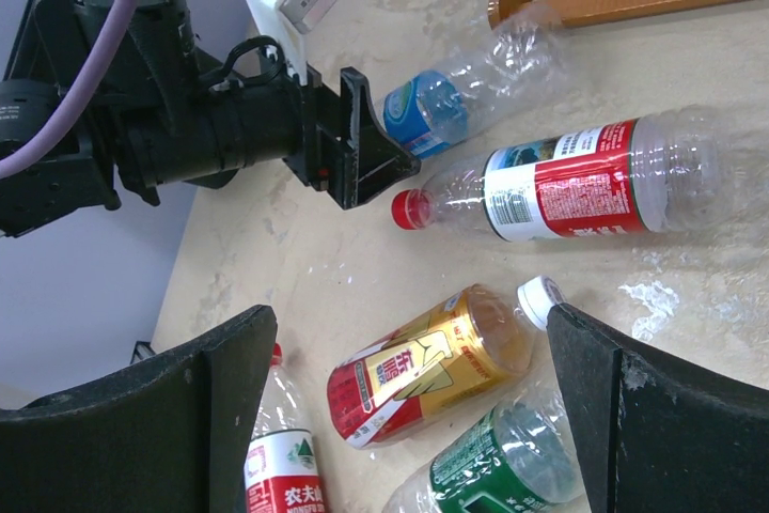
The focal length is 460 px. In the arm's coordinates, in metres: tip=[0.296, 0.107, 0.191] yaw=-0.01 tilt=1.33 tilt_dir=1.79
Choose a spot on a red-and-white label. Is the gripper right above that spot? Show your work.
Red-and-white label: pixel (559, 191)
Spot straight below the gripper: (621, 363)
Error right in the picture ≈ 0.003 m
Error up in the picture ≈ 0.088 m
Picture right, in the arm's axes = (cos(yaw), sin(yaw)) = (cos(-0.01), sin(-0.01)) = (1.000, -0.010)
Picture up, in the arm's axes = (-sin(yaw), cos(yaw)) = (0.010, 1.000)
Move = error right × picture right + error up × picture up = 0.003 × (1.000, -0.010) + 0.088 × (0.010, 1.000) = (0.004, 0.088) m
Goal = tip + move = (0.296, 0.107) + (0.004, 0.088) = (0.300, 0.195) m
Distance to move = √(0.004² + 0.088²) = 0.088 m
Lined up (within 0.02 m)? 0.088 ≥ 0.02, so no
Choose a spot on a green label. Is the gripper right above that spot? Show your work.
Green label: pixel (477, 486)
Spot straight below the gripper: (621, 363)
Error right in the picture ≈ -0.062 m
Error up in the picture ≈ -0.066 m
Picture right, in the arm's axes = (cos(yaw), sin(yaw)) = (cos(-0.01), sin(-0.01)) = (1.000, -0.010)
Picture up, in the arm's axes = (-sin(yaw), cos(yaw)) = (0.010, 1.000)
Move = error right × picture right + error up × picture up = -0.062 × (1.000, -0.010) + (-0.066) × (0.010, 1.000) = (-0.063, -0.065) m
Goal = tip + move = (0.296, 0.107) + (-0.063, -0.065) = (0.233, 0.042) m
Distance to move = √((-0.063)² + (-0.065)²) = 0.091 m
Lined up (within 0.02 m)? 0.091 ≥ 0.02, so no
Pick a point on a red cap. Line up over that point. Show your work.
Red cap: pixel (411, 205)
Spot straight below the gripper: (621, 363)
Error right in the picture ≈ -0.121 m
Error up in the picture ≈ 0.127 m
Picture right, in the arm's axes = (cos(yaw), sin(yaw)) = (cos(-0.01), sin(-0.01)) = (1.000, -0.010)
Picture up, in the arm's axes = (-sin(yaw), cos(yaw)) = (0.010, 1.000)
Move = error right × picture right + error up × picture up = -0.121 × (1.000, -0.010) + 0.127 × (0.010, 1.000) = (-0.120, 0.128) m
Goal = tip + move = (0.296, 0.107) + (-0.120, 0.128) = (0.176, 0.235) m
Distance to move = √((-0.120)² + 0.128²) = 0.175 m
Lined up already (within 0.02 m)? 0.175 ≥ 0.02, so no
